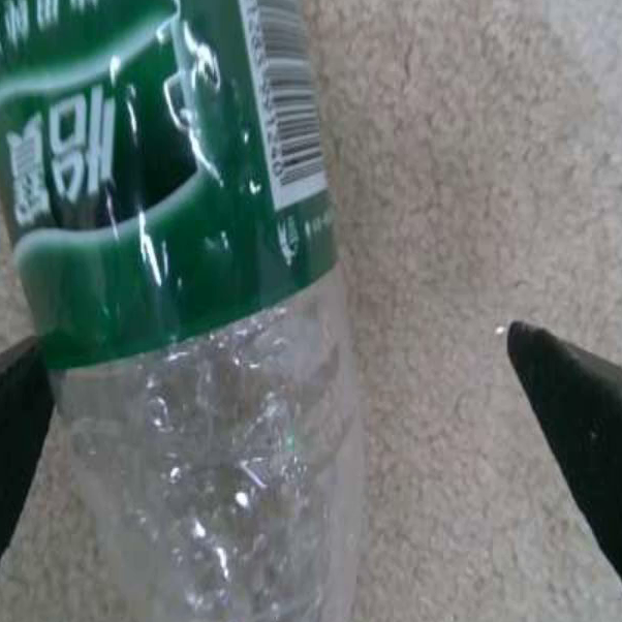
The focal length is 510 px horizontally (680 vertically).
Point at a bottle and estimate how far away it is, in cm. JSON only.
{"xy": [143, 83], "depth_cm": 8.4}
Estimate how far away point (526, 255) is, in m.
0.15
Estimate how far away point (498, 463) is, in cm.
15.0
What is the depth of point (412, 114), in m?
0.14
